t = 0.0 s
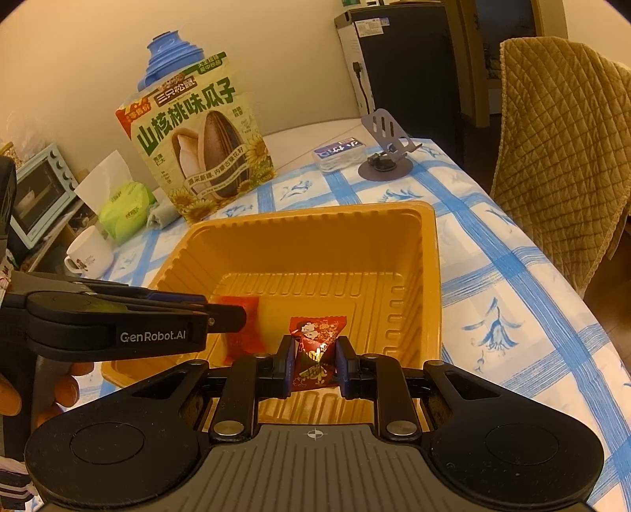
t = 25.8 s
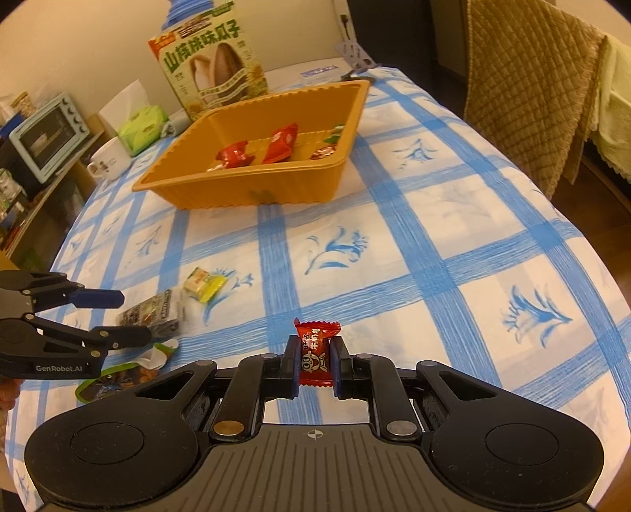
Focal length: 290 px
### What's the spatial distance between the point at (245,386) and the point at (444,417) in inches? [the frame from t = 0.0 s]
around 2.1 in

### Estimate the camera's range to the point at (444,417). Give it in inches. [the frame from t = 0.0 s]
around 2.5 in

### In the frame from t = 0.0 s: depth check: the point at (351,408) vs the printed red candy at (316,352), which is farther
the point at (351,408)

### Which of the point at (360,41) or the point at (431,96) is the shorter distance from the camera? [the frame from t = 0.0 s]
the point at (360,41)

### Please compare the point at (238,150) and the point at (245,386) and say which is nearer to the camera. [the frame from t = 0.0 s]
the point at (245,386)

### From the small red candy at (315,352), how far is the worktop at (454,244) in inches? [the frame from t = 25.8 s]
around 6.1 in

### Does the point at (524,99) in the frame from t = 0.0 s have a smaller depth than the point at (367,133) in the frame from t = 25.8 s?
no

